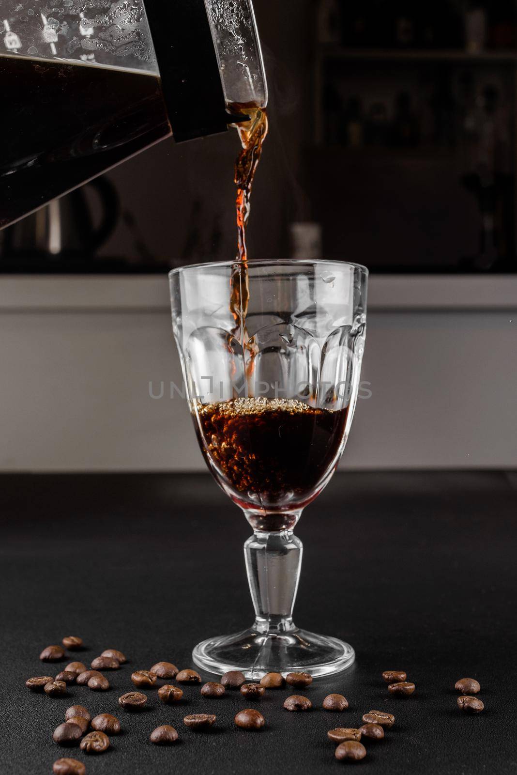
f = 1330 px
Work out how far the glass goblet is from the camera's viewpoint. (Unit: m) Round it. Along the camera's viewing axis, the glass goblet is 0.54 m out.
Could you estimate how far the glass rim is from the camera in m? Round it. The glass rim appears at a camera distance of 0.53 m.
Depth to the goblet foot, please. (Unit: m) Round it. The goblet foot lies at roughly 0.53 m from the camera.
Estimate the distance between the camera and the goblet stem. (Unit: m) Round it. The distance from the camera to the goblet stem is 0.53 m.
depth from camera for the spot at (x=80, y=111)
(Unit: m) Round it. Relative to the camera, the spot at (x=80, y=111) sits at a depth of 0.52 m.
